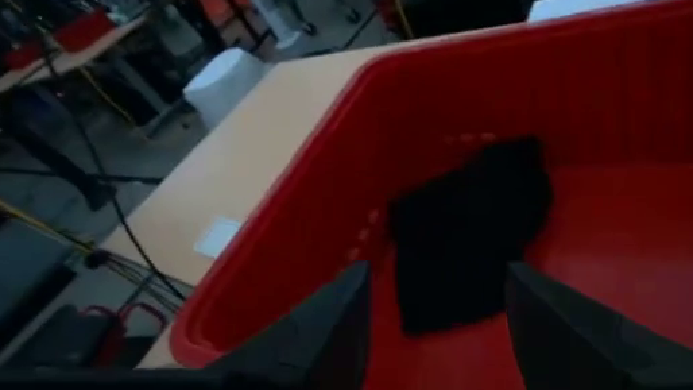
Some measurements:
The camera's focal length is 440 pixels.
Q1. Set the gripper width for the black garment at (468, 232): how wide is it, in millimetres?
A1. 187

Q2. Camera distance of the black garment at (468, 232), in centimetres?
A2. 52.1

